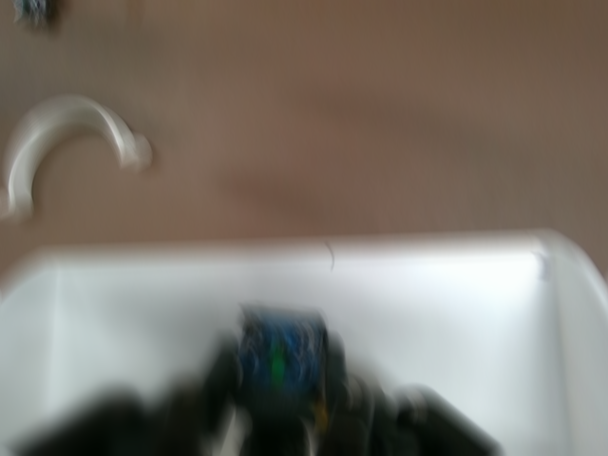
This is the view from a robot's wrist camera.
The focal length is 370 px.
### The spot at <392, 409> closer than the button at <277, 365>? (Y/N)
Y.

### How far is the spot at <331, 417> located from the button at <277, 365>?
approx 4.4 cm

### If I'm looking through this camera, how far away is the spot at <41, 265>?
Approximately 20.1 cm.

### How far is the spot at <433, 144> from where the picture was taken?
It's roughly 37.7 cm from the lens.

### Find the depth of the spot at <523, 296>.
I'd estimate 15.8 cm.

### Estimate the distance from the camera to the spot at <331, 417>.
The spot at <331, 417> sits about 10.5 cm away.

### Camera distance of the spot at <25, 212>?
Roughly 46.2 cm.

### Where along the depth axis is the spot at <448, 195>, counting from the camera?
Close to 36.9 cm.

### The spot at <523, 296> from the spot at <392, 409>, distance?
It's about 8.4 cm.

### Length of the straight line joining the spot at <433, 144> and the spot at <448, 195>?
Roughly 5.5 cm in a straight line.

